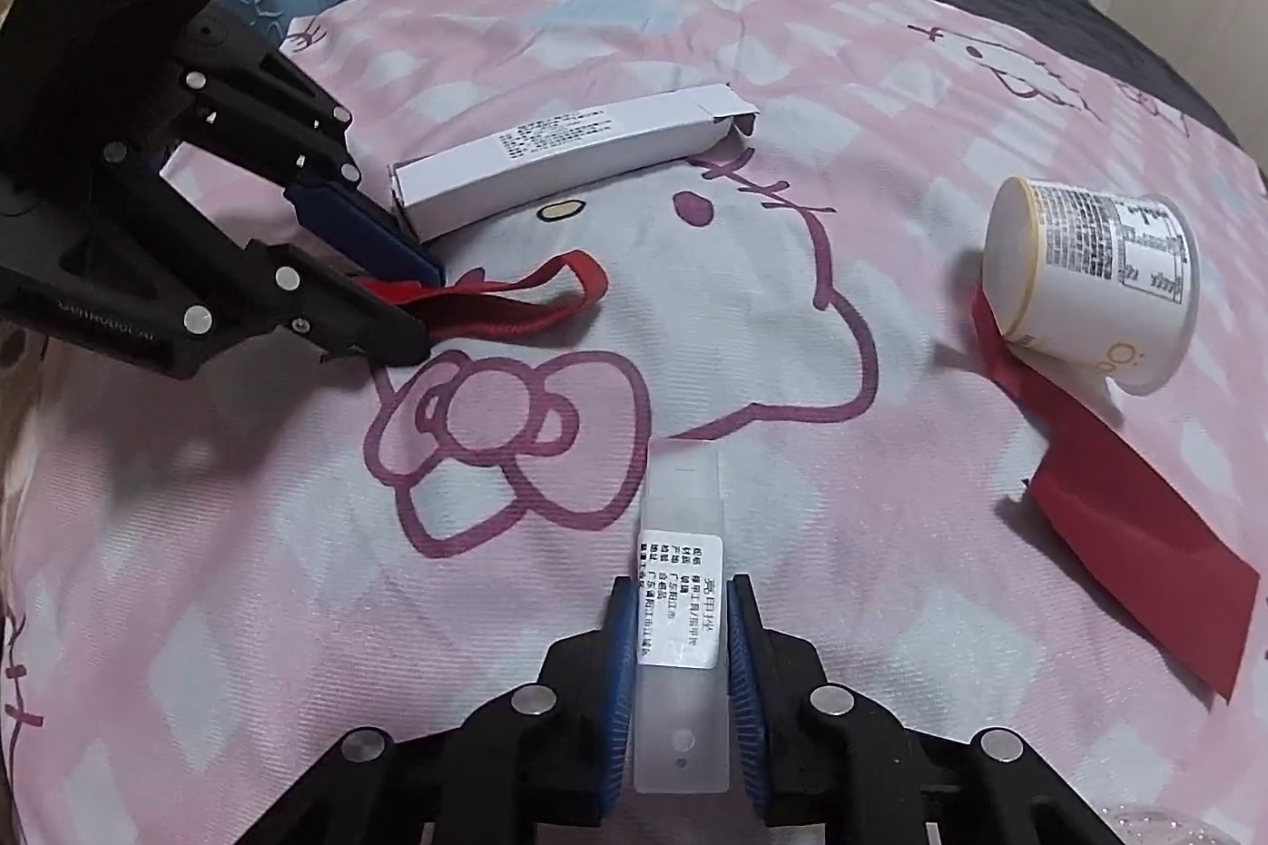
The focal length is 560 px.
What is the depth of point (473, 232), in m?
0.156
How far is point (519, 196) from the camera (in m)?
0.157
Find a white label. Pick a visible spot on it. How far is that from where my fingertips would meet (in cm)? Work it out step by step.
Where the fingertips would meet: pixel (682, 617), depth ≈ 12.9 cm
White label: pixel (681, 569), depth ≈ 11.7 cm
Forward = object depth - fingertip depth = 11.7 - 12.9 = -1.2 cm
Right of the fingertips ≈ 0.0 cm
Down from the fingertips ≈ -1.4 cm
Total distance = sqrt(forward^2 + right^2 + down^2) = sqrt((-1.2)^2 + 0.0^2 + (-1.4)^2) = 1.8 cm
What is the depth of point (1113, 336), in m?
0.120
